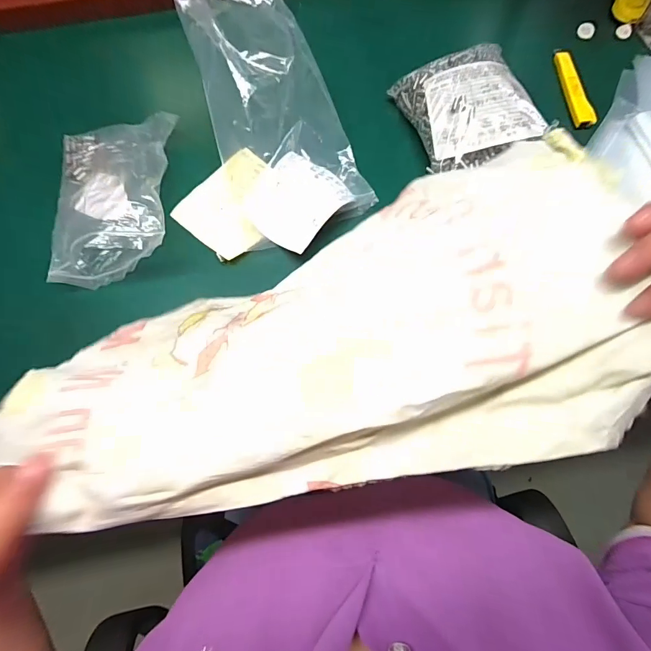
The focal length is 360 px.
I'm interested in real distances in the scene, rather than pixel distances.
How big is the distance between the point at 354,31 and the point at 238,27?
0.21 m

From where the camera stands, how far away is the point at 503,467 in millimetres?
170

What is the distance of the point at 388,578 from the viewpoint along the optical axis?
8.78 inches

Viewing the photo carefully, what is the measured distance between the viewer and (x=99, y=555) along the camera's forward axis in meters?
0.57

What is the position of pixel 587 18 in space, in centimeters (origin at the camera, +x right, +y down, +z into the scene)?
(35.2, -40.4, 49.1)

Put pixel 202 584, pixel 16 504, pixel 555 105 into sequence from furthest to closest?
1. pixel 555 105
2. pixel 202 584
3. pixel 16 504

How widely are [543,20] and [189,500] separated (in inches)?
26.81

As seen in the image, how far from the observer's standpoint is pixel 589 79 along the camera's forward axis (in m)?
0.46

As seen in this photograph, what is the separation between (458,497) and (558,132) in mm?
329

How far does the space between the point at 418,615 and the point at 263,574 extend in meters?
0.11

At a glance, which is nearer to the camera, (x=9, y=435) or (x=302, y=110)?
(x=9, y=435)

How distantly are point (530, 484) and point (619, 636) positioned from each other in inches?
14.00

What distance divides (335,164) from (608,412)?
1.192 feet

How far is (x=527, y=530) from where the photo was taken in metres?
0.25

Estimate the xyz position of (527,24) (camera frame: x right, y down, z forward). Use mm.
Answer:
(268, -389, 489)

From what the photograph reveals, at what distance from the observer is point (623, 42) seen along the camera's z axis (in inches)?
18.44

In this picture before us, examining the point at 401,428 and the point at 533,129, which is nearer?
the point at 401,428

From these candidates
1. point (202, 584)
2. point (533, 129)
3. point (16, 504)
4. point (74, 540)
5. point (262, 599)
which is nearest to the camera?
point (16, 504)

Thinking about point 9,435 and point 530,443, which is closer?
point 530,443

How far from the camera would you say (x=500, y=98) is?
386 millimetres

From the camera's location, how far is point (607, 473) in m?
0.39

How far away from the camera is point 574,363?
18.2cm

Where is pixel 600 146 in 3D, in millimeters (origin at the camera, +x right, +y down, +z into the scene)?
(321, -204, 412)
